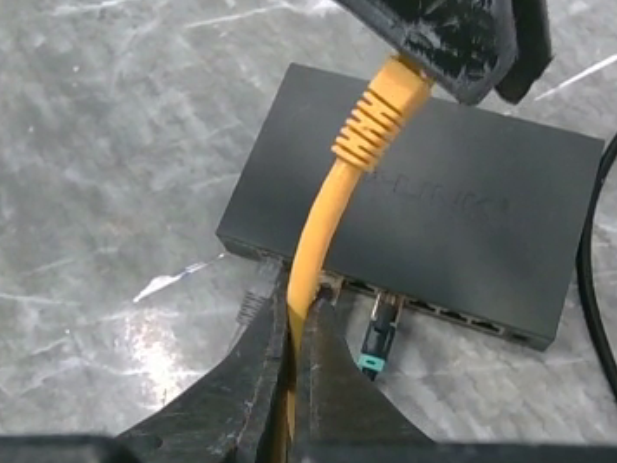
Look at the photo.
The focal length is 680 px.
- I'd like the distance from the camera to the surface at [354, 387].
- 0.094 meters
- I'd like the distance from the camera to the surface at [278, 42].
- 0.389 meters
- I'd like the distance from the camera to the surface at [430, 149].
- 0.323 meters
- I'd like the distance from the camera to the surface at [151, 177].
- 0.368 meters
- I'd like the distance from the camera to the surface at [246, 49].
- 0.390 meters
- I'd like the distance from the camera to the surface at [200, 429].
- 0.078 meters
